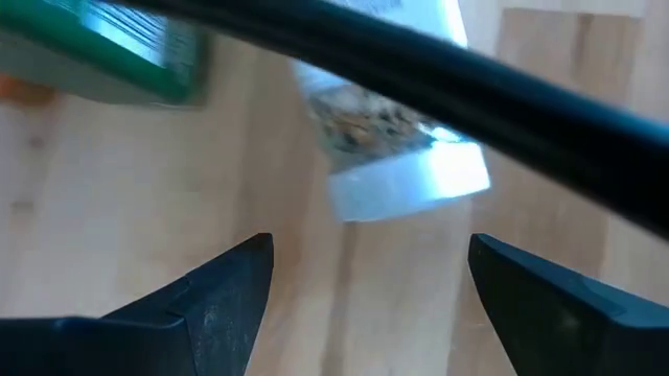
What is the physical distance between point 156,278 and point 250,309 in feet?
0.235

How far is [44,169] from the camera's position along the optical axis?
14.3 centimetres

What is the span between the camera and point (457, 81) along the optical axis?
0.043m

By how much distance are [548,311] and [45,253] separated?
18.4cm

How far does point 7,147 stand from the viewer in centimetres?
14.6

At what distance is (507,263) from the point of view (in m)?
0.084

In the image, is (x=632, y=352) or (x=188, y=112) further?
(x=188, y=112)

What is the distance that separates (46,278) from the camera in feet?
0.467

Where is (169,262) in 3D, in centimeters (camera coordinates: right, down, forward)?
(-6.8, 2.9, 13.5)

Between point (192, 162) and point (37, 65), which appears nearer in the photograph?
point (37, 65)

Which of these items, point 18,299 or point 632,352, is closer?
point 632,352

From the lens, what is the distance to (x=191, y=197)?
13.4 cm

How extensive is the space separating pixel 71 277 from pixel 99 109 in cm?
7.2

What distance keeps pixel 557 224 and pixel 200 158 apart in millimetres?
137

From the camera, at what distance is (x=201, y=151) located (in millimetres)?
134

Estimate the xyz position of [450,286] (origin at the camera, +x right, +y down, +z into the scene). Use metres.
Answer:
(0.041, 0.035, 0.123)

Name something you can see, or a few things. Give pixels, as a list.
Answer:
- toppled white-lidded jar (402, 157)

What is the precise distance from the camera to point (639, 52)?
4.66 inches
